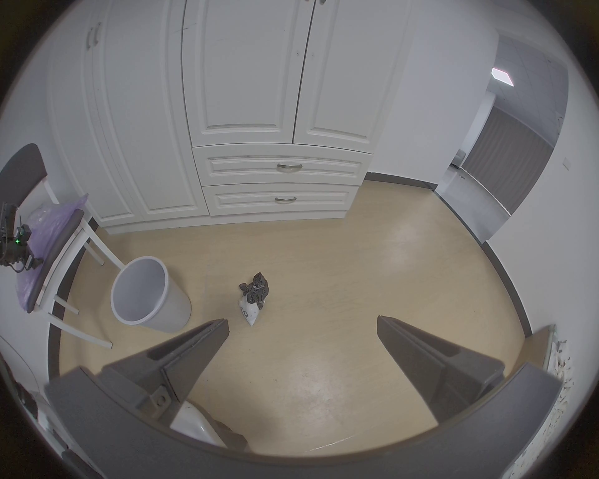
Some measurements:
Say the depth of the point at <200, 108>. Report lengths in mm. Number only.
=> 405
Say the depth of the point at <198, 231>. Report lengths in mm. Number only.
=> 808
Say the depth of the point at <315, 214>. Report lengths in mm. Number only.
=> 956
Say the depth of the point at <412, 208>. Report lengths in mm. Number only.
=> 1327
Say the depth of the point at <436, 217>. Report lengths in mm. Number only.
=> 1331
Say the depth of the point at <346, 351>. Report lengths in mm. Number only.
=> 539
